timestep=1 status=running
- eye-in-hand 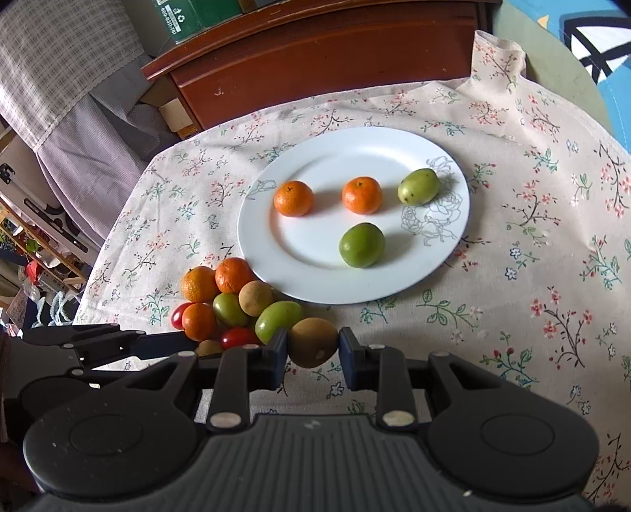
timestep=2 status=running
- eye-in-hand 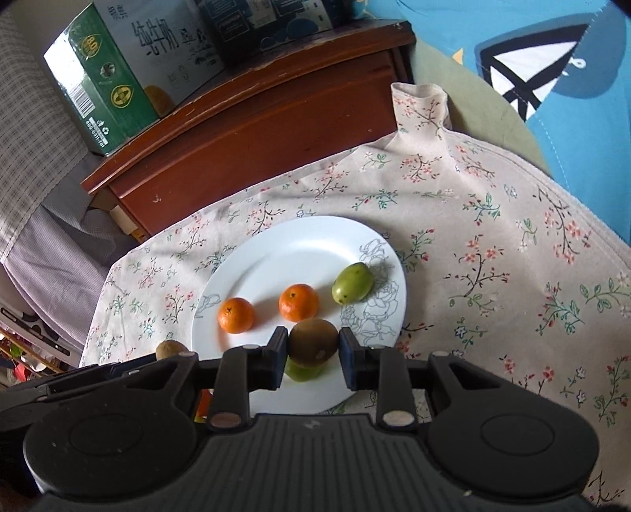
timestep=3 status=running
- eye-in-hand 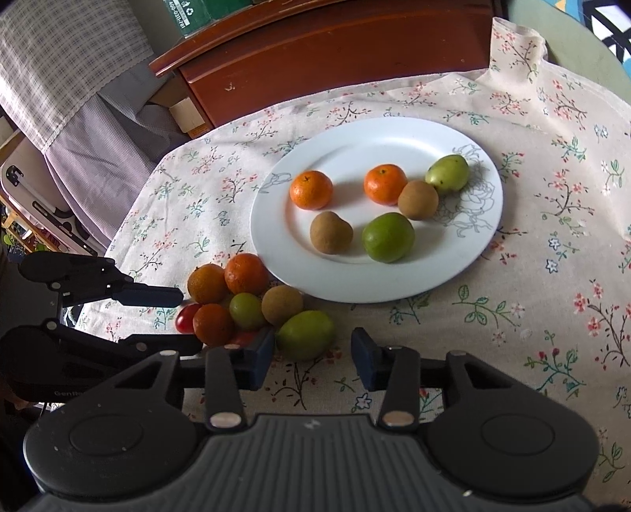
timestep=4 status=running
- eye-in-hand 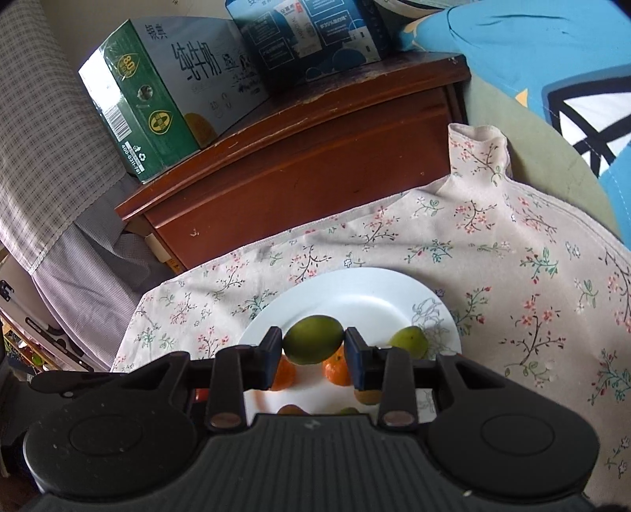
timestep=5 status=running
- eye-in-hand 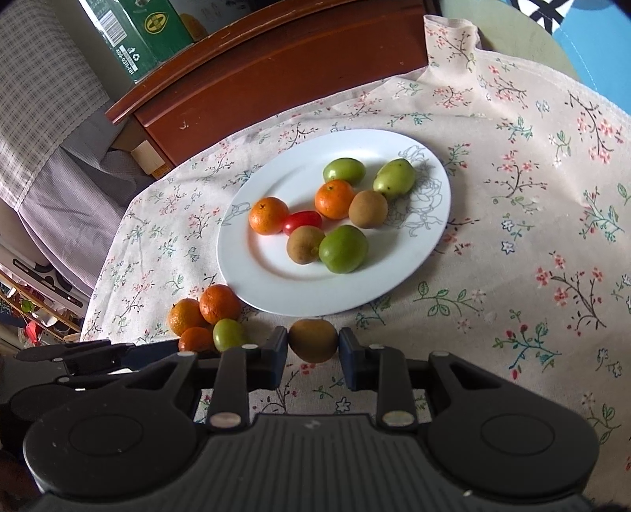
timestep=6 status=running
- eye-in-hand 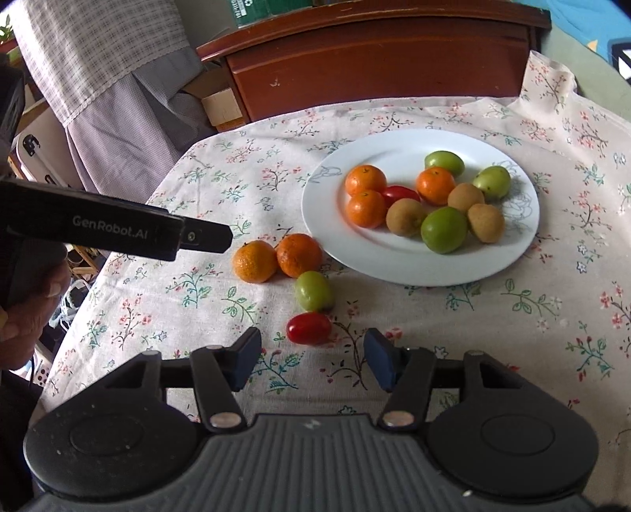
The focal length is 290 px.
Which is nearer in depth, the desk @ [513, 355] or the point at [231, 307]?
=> desk @ [513, 355]
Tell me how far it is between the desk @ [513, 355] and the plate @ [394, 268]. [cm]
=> 9.3
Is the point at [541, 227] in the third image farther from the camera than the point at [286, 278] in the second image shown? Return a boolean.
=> false
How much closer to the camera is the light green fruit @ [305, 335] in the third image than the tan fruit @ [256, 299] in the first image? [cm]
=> 4.6
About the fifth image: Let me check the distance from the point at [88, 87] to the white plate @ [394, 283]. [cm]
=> 76.0
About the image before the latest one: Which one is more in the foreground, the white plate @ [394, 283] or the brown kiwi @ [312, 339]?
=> brown kiwi
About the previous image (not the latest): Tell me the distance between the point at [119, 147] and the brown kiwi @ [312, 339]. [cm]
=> 64.1
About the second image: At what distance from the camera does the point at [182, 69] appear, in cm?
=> 33.9
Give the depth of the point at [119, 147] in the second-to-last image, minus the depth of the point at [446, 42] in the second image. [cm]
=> 33.0
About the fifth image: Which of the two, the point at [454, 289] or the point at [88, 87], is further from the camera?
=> point at [88, 87]
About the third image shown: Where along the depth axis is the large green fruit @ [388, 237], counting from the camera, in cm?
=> 16.9
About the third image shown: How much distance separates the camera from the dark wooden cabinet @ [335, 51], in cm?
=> 29.4
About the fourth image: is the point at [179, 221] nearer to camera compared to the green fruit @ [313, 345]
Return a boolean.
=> false
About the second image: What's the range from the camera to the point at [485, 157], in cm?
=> 19.3
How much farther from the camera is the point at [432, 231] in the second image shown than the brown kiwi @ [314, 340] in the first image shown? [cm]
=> 12.9
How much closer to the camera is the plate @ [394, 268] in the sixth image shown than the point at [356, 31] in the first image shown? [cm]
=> 8.8
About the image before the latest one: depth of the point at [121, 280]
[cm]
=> 33.0
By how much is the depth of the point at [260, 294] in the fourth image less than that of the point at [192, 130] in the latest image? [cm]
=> 20.7
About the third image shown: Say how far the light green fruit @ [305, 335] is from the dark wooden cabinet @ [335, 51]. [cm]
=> 33.5
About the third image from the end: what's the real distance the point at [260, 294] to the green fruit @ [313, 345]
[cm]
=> 21.9
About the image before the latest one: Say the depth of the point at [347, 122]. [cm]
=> 29.8
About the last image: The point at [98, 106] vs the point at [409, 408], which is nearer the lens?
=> point at [409, 408]
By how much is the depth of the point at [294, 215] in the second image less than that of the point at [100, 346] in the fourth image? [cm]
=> 23.6
